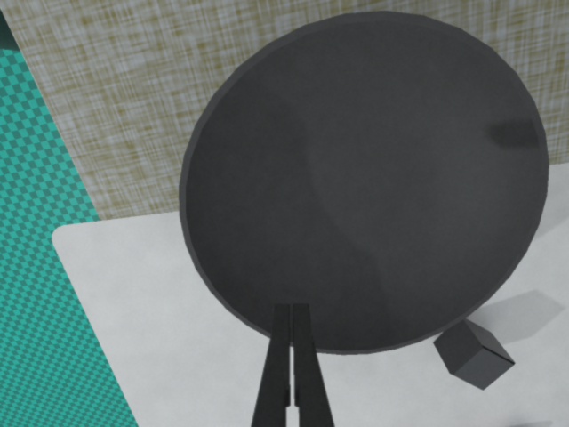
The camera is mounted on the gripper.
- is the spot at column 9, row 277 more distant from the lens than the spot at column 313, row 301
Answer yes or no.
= yes
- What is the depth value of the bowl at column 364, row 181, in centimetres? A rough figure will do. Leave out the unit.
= 17
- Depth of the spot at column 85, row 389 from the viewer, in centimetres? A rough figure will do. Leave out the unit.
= 150
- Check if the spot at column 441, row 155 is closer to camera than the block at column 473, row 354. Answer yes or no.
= yes
